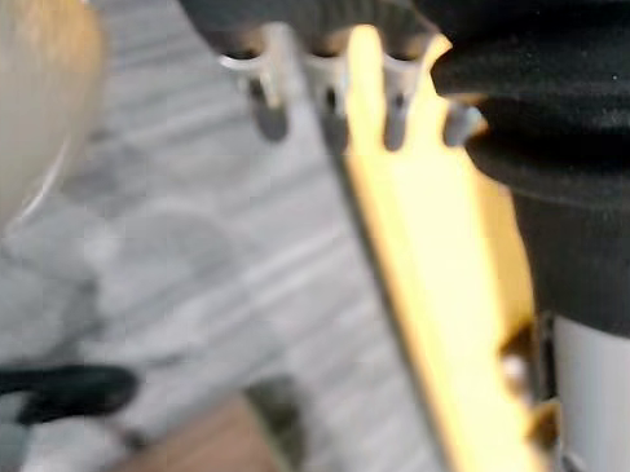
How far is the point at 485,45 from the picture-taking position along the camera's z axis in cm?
6.1

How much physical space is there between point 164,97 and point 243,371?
1.355 ft

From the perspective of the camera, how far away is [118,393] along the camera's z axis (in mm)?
556

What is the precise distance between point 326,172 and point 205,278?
0.798 feet

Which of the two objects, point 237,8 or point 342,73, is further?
point 342,73

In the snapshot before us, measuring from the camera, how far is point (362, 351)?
0.716m

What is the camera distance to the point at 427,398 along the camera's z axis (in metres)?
0.819

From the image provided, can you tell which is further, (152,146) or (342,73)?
(152,146)

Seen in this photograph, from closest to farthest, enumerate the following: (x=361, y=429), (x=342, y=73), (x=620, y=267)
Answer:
(x=620, y=267), (x=342, y=73), (x=361, y=429)

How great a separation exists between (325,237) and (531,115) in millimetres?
576

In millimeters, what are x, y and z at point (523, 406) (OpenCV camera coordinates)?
(337, 275, 612)

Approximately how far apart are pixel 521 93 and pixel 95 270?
0.565 metres

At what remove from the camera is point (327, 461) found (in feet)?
2.387

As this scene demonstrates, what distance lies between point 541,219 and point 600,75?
0.032 m

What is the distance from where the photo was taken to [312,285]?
2.119 feet

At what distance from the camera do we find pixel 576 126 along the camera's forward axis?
59mm

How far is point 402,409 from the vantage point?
79.1cm

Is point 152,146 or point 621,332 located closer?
point 621,332

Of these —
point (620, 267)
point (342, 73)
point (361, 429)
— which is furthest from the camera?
point (361, 429)

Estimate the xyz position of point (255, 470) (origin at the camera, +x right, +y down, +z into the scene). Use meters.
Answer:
(-0.069, 0.278, 0.477)

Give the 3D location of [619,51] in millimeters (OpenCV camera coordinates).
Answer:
(39, -24, 47)

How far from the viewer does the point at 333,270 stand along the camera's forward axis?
65.7 cm

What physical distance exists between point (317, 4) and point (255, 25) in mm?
18
